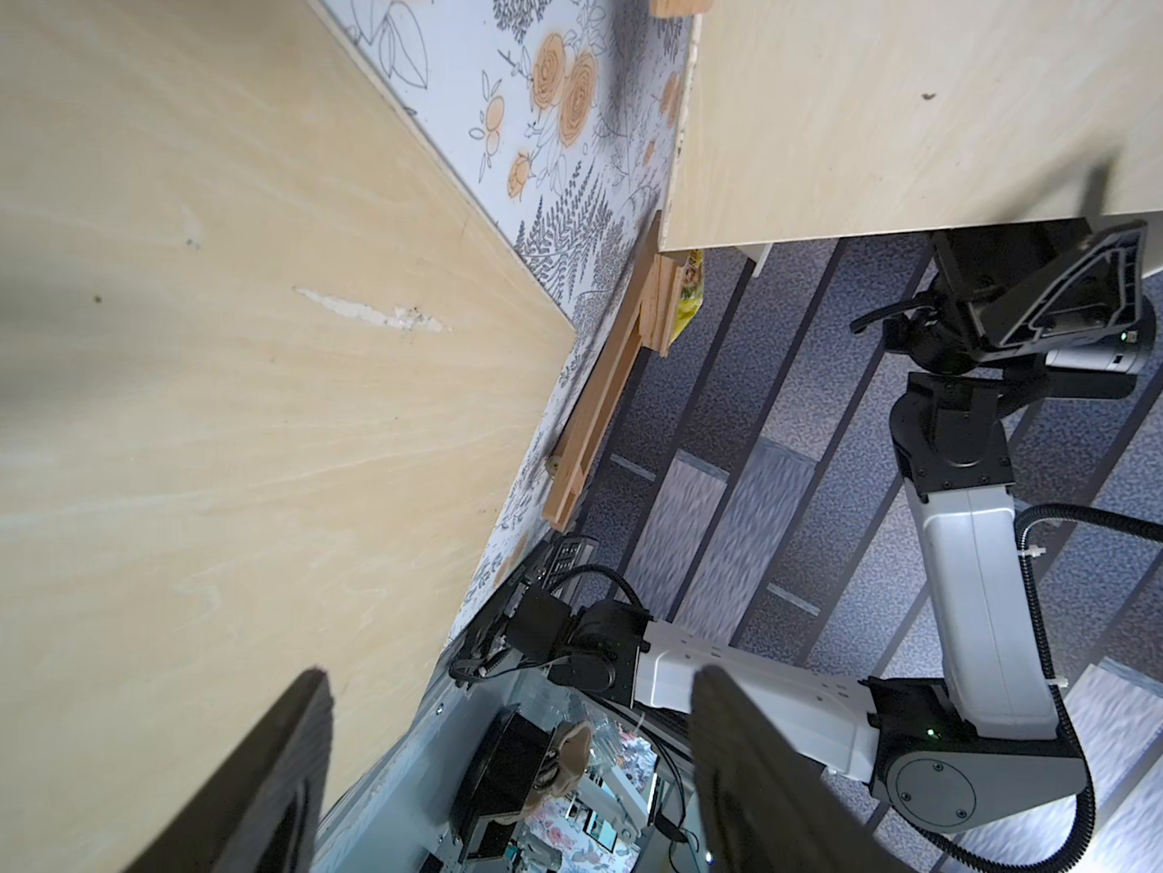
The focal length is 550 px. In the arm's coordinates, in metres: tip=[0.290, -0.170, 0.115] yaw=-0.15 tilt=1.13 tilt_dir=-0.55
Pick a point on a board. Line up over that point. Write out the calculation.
Board: pixel (139, 347)
Going straight down, the gripper lands at: (157, 485)
Offset right in the image ≈ 0.012 m, ignoring height (the point only appears left of the landing spot because of the viewpoint)
Offset up in the image ≈ 0.030 m
Image right, in the arm's axes = (cos(yaw), sin(yaw)) = (cos(-0.15), sin(-0.15)) = (0.989, -0.149)
Image up, in the arm's axes = (-sin(yaw), cos(yaw)) = (0.149, 0.989)
Move = offset right × image right + offset up × image up = 0.012 × (0.989, -0.149) + 0.030 × (0.149, 0.989) = (0.016, 0.028) m
Goal = tip + move = (0.290, -0.170) + (0.016, 0.028) = (0.306, -0.142) m
Distance to move = √(0.016² + 0.028²) = 0.032 m
Lined up before moving (within 0.02 m)? 0.032 ≥ 0.02, so no
